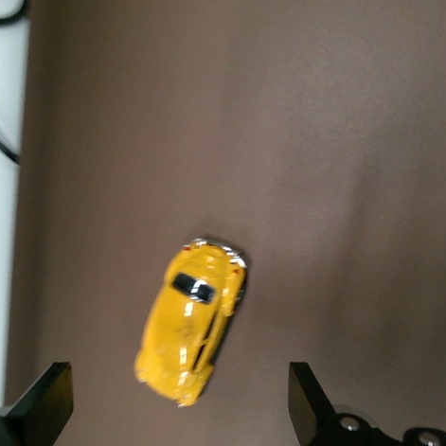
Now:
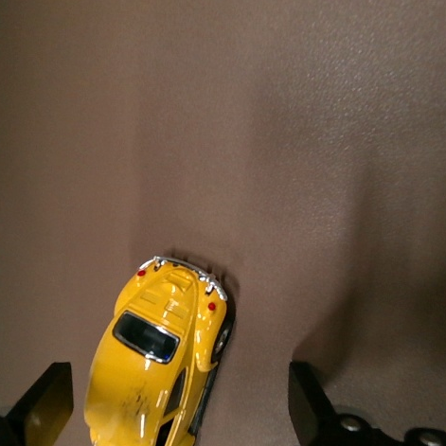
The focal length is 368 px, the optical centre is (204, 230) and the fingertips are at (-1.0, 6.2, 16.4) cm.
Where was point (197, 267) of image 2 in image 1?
[224, 246]
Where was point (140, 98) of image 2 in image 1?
[190, 125]
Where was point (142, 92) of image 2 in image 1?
[191, 119]
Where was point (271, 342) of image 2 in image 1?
[272, 298]
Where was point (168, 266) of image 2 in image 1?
[205, 245]
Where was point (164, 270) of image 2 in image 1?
[202, 247]
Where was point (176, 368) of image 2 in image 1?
[212, 309]
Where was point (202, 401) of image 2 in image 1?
[219, 341]
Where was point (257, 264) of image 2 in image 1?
[268, 246]
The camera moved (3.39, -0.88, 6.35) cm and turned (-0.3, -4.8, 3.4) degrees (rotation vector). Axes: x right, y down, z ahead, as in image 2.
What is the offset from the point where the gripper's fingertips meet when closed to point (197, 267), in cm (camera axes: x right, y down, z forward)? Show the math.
Same point in image 1: (224, 246)
Lens distortion: small
With the camera's turn undone = (224, 246) rotated by (0.3, 4.8, -3.4) degrees = (256, 242)
Disparity in x = 256 - 197 = 59 px
Pixels from centre = 256 - 204 = 52 px
Depth = (focal length · move right - pixels from centre · move ahead) / disparity = (368 · 3.39 - 52 · 6.35) / 59 = (1247.52 - 330.2) / 59 = 917.32 / 59 = 15.5 cm
Right of the camera = (x - centre x) · depth / focal length = (197 - 204) · 15.5 / 368 = -0.3 cm
Down from the camera = (y - centre y) · depth / focal length = (267 - 230) · 15.5 / 368 = 1.6 cm
From the fingertips = (right, down, depth) - fingertips = (-0.3, 1.6, 15.5) - (-1.0, 6.2, 16.4) = (0.7, -4.6, -0.9) cm
If I closed now, would that point be between the fingertips? no
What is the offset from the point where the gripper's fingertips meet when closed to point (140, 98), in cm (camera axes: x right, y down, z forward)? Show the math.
Same point in image 1: (190, 125)
Lens distortion: small
With the camera's turn undone = (190, 125) rotated by (0.3, 4.8, -3.4) degrees = (215, 123)
Disparity in x = 215 - 140 = 75 px
Pixels from centre = 215 - 204 = 11 px
Depth = (focal length · move right - pixels from centre · move ahead) / disparity = (368 · 3.39 - 11 · 6.35) / 75 = (1247.52 - 69.85) / 75 = 1177.67 / 75 = 15.7 cm
Right of the camera = (x - centre x) · depth / focal length = (140 - 204) · 15.7 / 368 = -2.7 cm
Down from the camera = (y - centre y) · depth / focal length = (98 - 230) · 15.7 / 368 = -5.6 cm
From the fingertips = (right, down, depth) - fingertips = (-2.7, -5.6, 15.7) - (-1.0, 6.2, 16.4) = (-1.7, -11.8, -0.7) cm
If I closed now, would that point be between the fingertips? no
